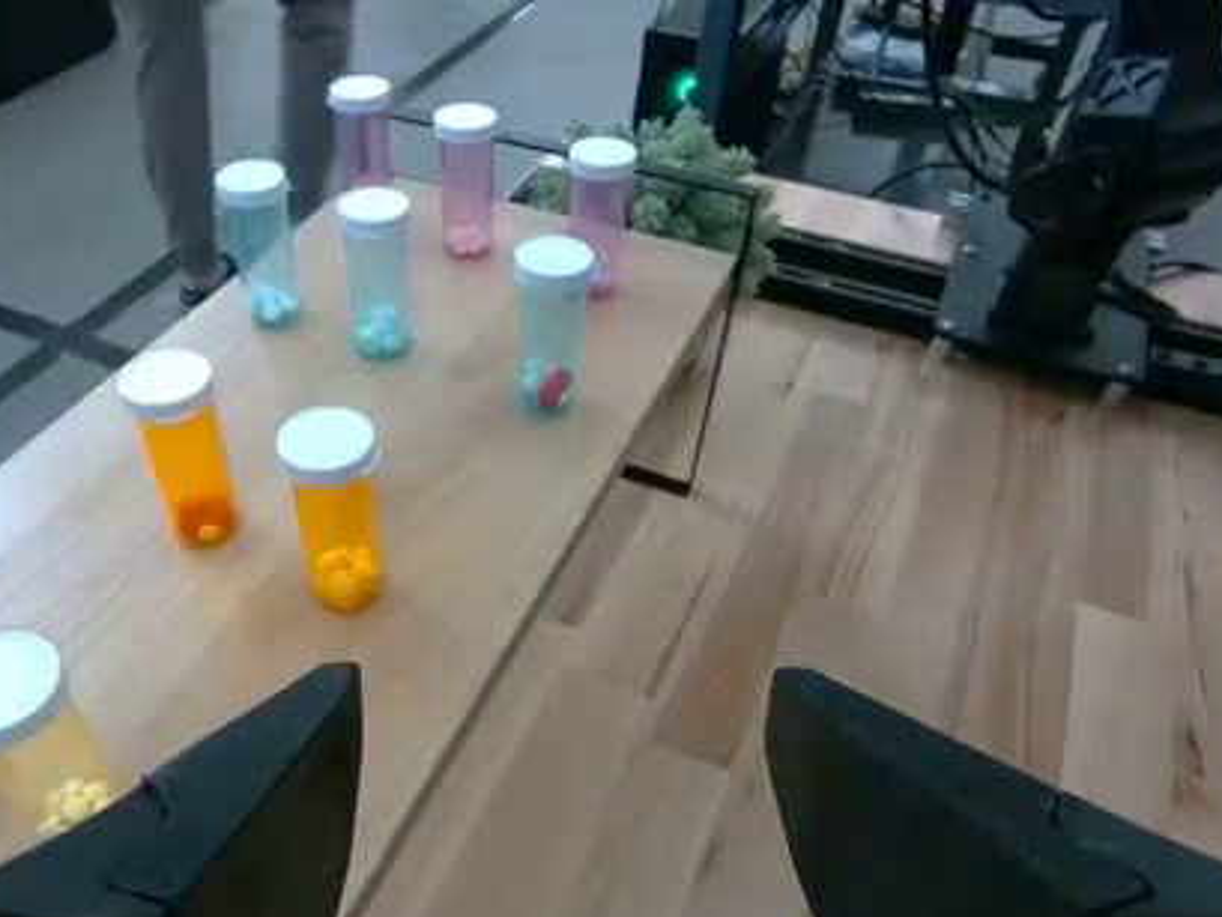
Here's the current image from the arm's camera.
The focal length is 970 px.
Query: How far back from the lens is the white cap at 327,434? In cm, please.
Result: 26.2 cm.
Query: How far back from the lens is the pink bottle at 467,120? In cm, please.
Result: 40.4 cm.
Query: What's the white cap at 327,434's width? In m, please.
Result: It's about 0.027 m across.
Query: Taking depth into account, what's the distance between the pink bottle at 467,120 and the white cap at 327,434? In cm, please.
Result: It's about 20.8 cm.
